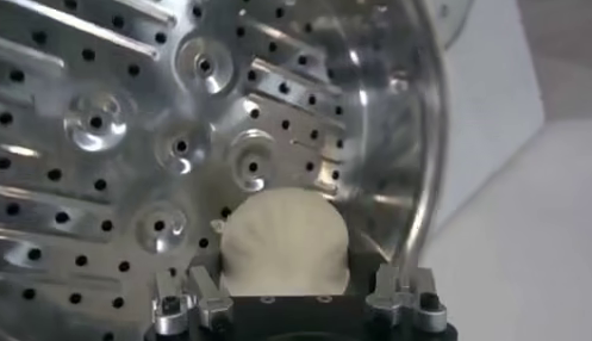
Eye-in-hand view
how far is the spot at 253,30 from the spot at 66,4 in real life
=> Approx. 0.108 m.
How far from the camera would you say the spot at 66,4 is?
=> Approx. 0.200 m.
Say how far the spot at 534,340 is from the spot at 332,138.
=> Approx. 0.286 m.
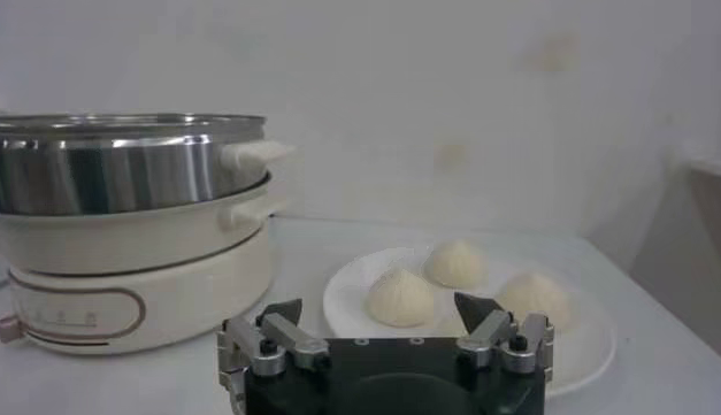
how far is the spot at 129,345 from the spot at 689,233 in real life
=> Approx. 0.889 m.
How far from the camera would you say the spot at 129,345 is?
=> Approx. 0.367 m.
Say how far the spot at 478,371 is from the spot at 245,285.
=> Approx. 0.344 m.
